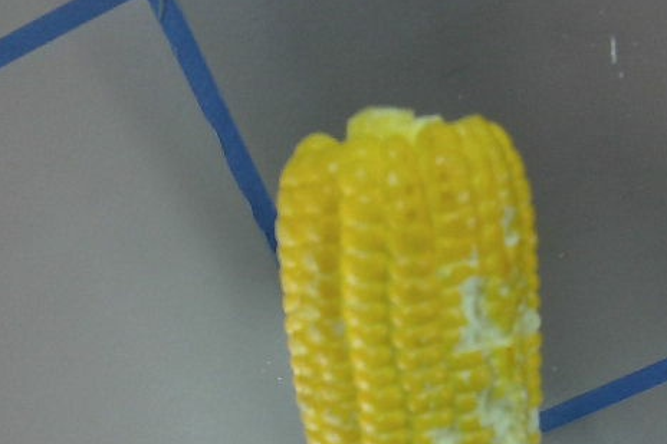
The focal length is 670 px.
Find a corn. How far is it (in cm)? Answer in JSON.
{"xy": [406, 233], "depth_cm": 11.3}
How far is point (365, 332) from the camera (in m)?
0.118
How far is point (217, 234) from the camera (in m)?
0.286
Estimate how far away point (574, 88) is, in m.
0.272
